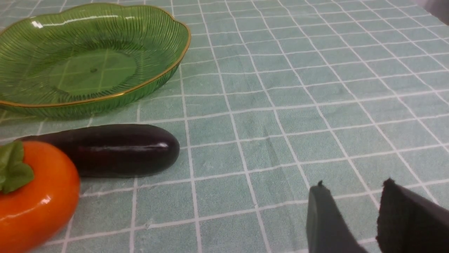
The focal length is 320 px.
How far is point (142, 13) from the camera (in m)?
0.458
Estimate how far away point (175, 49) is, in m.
0.418
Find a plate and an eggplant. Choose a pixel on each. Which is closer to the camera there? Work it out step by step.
Plate: pixel (91, 66), depth ≈ 41.9 cm
Eggplant: pixel (105, 149), depth ≈ 25.8 cm
Comparison: 25.8 < 41.9
Closer to the camera: eggplant
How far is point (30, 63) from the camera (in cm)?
41.6
